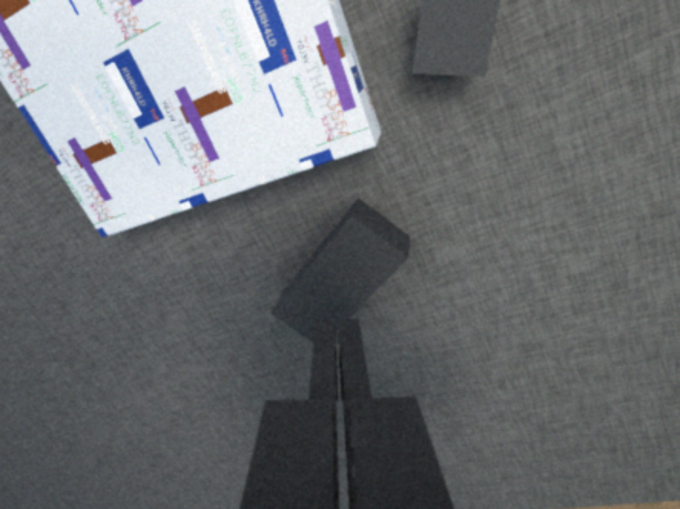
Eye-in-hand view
(1) Give me the depth of the surface at (668, 437).
Solution: That's 10.2 inches.
(2) The surface at (154, 83) is how far from the camera?
Solution: Depth: 7.0 inches.
(3) Not the pixel distance, the real one: how far is the box seen at (168, 69) from the block seen at (343, 270)?
Solution: Approximately 4.9 inches.
(4) Which has the larger depth value, the block seen at (343, 270) or the box seen at (168, 69)?
Solution: The block is the farther one.
(5) From this vantage point, how far off is the surface at (666, 226)?
Solution: About 7.8 inches.
(6) The surface at (244, 281) is further than the surface at (458, 17) by how much?
Solution: Roughly 4.3 inches.
